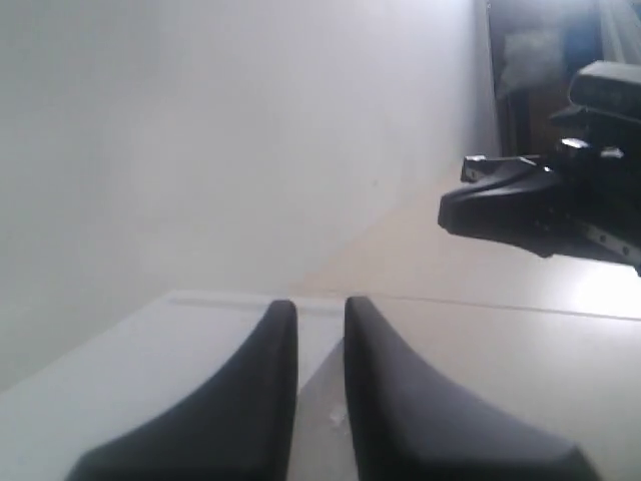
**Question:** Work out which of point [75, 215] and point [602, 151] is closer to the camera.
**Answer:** Point [602, 151]

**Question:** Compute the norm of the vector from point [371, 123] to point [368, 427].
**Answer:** 114.7 cm

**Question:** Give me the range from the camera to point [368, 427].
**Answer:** 7.5 cm

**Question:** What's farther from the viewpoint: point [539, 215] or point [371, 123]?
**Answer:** Point [371, 123]

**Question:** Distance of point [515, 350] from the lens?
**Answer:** 72.7 cm

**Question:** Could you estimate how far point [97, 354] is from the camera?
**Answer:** 45.2 cm

